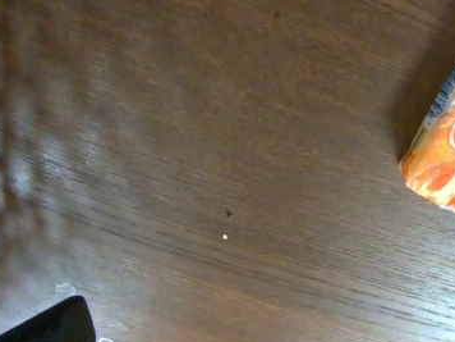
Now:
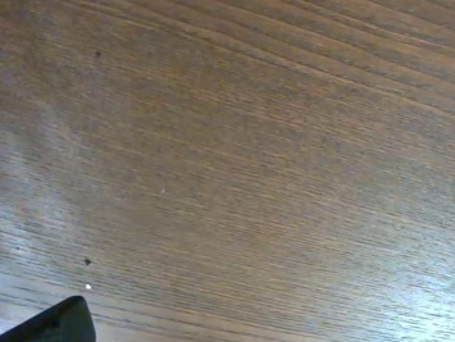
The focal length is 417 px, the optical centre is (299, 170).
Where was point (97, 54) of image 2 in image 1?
[276, 14]
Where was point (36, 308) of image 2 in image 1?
[172, 253]
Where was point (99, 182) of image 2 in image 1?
[254, 138]
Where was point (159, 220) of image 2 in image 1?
[305, 179]
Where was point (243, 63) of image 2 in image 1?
[417, 31]
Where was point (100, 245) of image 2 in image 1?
[244, 198]
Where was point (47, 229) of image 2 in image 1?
[197, 180]
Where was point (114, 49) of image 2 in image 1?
[293, 10]
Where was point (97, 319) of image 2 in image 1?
[228, 268]
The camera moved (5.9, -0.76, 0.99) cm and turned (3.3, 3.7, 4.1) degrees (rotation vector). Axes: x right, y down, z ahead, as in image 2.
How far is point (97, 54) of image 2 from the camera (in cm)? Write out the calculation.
Same point in image 1: (276, 14)
Lens distortion: small
With the camera's turn undone = (276, 14) rotated by (-3.3, -3.7, -4.1) degrees = (239, 43)
Parallax in x = 239 - 97 = 142 px
Pixels from centre = 239 - 299 = -60 px
Depth = (focal length * move right - pixels from centre * move ahead) / parallax = (417 * 5.9 - (-60) * 0.99) / 142 = (2460.3 - (-59.4)) / 142 = 2519.7 / 142 = 17.7 cm
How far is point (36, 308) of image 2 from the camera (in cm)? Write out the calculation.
Same point in image 1: (172, 253)
Lens distortion: small
With the camera's turn undone = (172, 253) rotated by (-3.3, -3.7, -4.1) degrees = (147, 291)
Parallax in x = 147 - 36 = 111 px
Pixels from centre = 147 - 299 = -152 px
Depth = (focal length * move right - pixels from centre * move ahead) / parallax = (417 * 5.9 - (-152) * 0.99) / 111 = (2460.3 - (-150.48)) / 111 = 2610.78 / 111 = 23.5 cm
